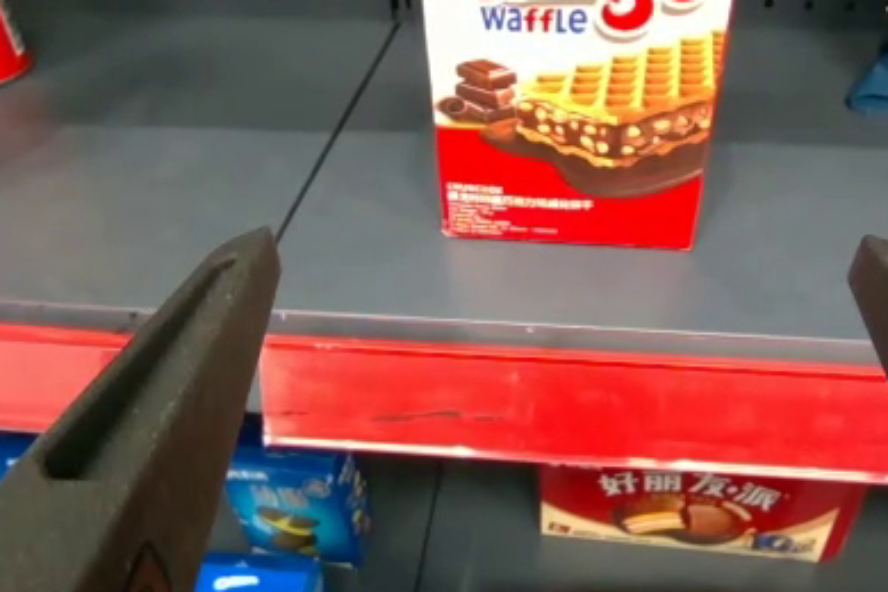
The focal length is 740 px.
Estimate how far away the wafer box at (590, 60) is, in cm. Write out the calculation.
True span: about 10.8 cm
Edges: (429, 60), (722, 60)
Span in the image = 722 - 429 = 293 px
Depth = focal length * true span / span in the image = 740 * 10.8 / 293 = 27.3 cm
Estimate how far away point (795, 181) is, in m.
0.34
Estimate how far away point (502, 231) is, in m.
0.31
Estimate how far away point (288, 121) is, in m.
0.39
